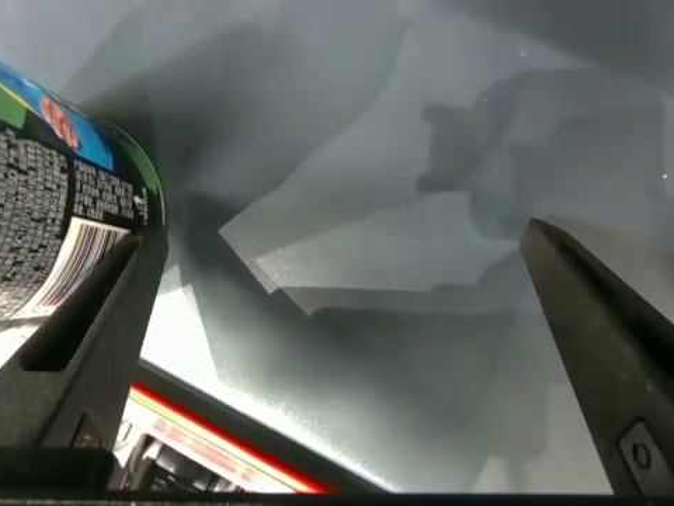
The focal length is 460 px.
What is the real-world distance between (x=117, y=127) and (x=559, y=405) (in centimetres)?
15.0

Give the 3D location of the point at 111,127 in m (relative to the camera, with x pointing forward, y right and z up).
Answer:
(0.132, -0.067, 0.037)

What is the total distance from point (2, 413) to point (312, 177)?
3.62 inches

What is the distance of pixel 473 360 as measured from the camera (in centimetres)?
12.9

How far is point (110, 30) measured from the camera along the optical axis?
141mm

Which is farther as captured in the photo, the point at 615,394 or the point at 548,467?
the point at 548,467

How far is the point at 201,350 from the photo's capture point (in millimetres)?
137

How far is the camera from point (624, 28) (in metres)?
0.131

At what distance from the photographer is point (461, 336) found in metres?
0.129

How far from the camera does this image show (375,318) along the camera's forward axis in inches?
5.18

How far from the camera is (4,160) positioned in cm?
8.0

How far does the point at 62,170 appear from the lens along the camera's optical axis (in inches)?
3.73

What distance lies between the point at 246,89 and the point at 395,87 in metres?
0.044

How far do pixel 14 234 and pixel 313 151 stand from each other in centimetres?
7.8

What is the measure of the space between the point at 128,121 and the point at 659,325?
5.67 inches

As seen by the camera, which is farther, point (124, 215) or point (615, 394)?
point (124, 215)

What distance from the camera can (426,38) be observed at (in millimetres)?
134

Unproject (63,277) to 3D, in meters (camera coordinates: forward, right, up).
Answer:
(0.100, -0.062, -0.006)

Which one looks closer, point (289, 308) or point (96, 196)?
point (96, 196)

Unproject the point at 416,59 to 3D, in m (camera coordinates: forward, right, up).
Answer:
(0.134, 0.022, 0.055)
